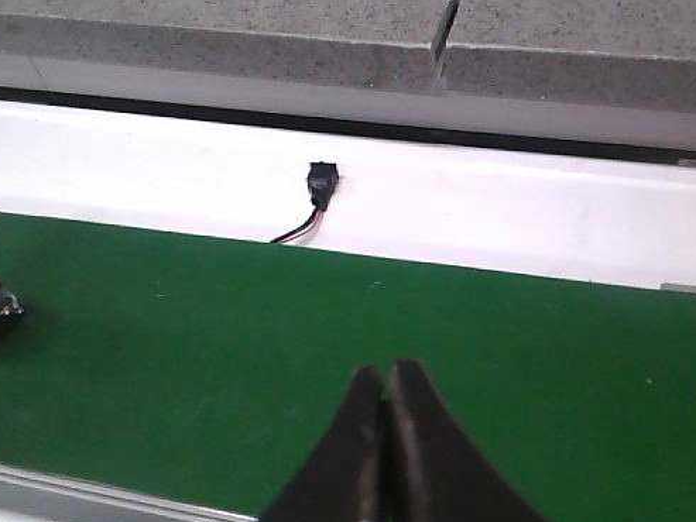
Input: distance camera pixel <252, 313>
Report lengths in centimetres.
Output: 36.6 cm
Input: So how far is pixel <171, 9> from pixel <566, 445>? Report lengths in centimetres.
Output: 41.8 cm
Input: How far away from the viewer does pixel <602, 55> sit? Report lengths in centimetres.
Output: 43.2 cm
Input: Depth to pixel <444, 360>, please. Report lengths in centimetres.
Output: 33.5 cm
